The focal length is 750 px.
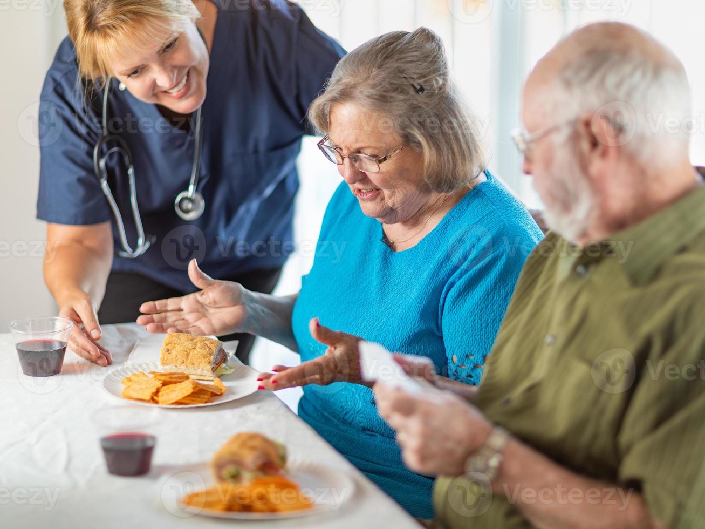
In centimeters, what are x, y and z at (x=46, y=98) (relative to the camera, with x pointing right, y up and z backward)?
(-85, 46, -211)

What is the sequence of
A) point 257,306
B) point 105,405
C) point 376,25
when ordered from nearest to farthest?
point 105,405
point 257,306
point 376,25

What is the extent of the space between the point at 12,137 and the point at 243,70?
5.01 ft

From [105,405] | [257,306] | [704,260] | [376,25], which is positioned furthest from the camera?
[376,25]

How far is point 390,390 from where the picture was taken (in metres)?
0.92

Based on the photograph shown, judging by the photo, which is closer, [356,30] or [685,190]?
[685,190]

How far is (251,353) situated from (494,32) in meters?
1.69

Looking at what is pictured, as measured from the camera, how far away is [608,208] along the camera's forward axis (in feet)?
3.09

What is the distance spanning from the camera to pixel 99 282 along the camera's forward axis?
6.73 feet

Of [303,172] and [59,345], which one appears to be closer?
[59,345]

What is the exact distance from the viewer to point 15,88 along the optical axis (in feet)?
10.5

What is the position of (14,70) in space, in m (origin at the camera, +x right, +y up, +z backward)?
(-1.42, 0.81, -3.18)

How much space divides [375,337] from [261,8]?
1125 millimetres

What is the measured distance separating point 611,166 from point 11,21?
295 cm

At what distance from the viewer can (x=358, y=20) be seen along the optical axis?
3180mm

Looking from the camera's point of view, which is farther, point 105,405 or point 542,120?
point 105,405

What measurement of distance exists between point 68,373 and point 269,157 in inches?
39.3

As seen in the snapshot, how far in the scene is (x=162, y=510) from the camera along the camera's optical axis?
943 mm

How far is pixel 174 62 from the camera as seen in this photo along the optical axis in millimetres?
1854

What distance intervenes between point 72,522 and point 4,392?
60cm

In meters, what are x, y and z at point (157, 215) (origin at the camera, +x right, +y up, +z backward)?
(-0.61, 0.15, -2.35)

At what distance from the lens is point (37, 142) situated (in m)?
3.26

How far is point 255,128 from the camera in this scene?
2.26 m
